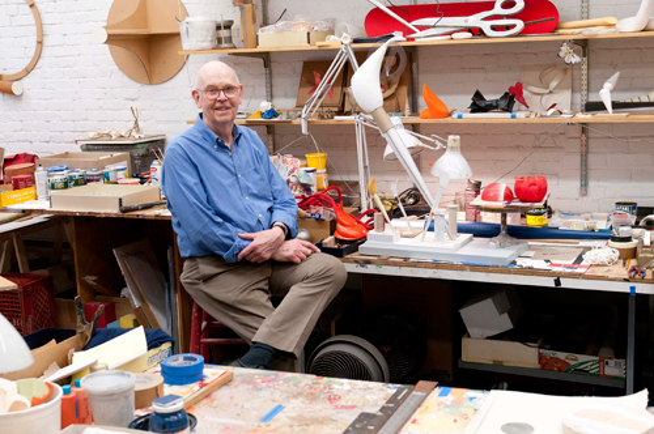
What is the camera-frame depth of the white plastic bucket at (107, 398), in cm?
130.8
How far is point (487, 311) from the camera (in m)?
2.994
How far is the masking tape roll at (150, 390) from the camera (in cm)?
144.9
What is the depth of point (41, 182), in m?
3.697
